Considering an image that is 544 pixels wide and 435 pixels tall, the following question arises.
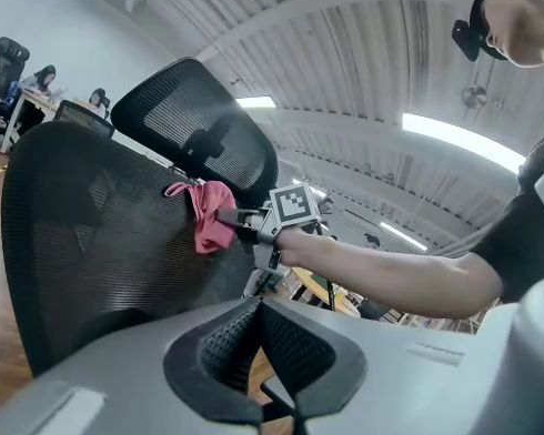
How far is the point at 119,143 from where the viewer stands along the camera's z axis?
164 mm

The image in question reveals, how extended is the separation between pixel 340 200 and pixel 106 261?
522.8 centimetres

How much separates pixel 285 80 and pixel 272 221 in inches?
116.67

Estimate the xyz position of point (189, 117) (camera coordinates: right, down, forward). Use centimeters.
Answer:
(-13.0, -16.4, 22.8)

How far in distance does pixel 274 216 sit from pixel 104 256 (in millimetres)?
258

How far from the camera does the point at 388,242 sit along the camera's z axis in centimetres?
420.7

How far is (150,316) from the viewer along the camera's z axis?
21.6 cm

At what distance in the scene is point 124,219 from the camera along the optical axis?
185 millimetres

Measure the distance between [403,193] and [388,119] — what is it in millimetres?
1692

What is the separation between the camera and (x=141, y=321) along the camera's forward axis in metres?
0.202

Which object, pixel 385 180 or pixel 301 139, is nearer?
pixel 385 180

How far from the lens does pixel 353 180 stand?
11.426ft

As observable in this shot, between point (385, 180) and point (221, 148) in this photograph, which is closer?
point (221, 148)

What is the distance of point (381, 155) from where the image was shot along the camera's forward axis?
254.2 cm

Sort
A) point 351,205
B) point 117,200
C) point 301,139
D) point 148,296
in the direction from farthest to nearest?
1. point 351,205
2. point 301,139
3. point 148,296
4. point 117,200

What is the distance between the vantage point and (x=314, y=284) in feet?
5.221

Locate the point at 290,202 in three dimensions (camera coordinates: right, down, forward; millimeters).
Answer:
(29, -24, 267)

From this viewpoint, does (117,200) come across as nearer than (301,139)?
Yes

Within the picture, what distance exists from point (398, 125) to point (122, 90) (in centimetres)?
426.6

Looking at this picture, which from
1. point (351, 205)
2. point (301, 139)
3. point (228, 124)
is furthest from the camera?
point (351, 205)

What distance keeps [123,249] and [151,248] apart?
43mm

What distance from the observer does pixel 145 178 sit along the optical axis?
20.6 centimetres

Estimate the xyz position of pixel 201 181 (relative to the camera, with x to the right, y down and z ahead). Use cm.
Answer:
(-15.0, -7.8, 33.6)
